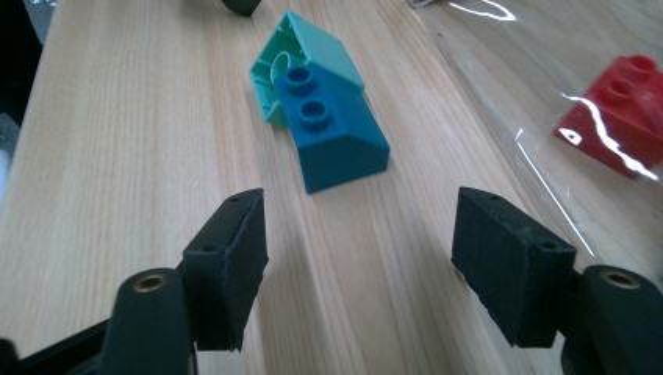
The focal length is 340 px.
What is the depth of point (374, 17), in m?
0.176
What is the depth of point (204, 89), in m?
0.155
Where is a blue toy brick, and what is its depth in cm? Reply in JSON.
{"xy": [341, 144], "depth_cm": 10.4}
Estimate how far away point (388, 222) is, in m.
0.117
